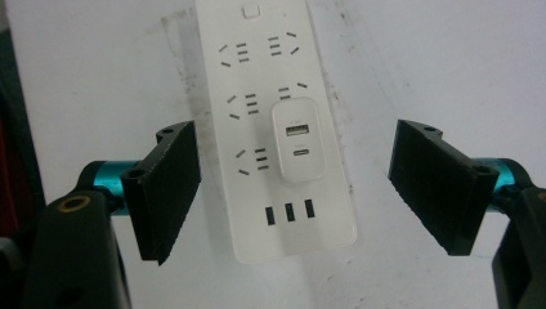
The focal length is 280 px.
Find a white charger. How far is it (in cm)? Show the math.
Position in the image: (298, 140)
Edges: (293, 98), (303, 181)
Apparent size = sqrt((303 - 293)^2 + (181 - 98)^2) = 84 px
True size ≈ 4.7 cm
Depth = focal length * true size / apparent size = 280 * 4.7 / 84 = 15.7 cm
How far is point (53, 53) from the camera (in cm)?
25.6
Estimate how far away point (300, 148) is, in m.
0.15
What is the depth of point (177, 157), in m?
0.10
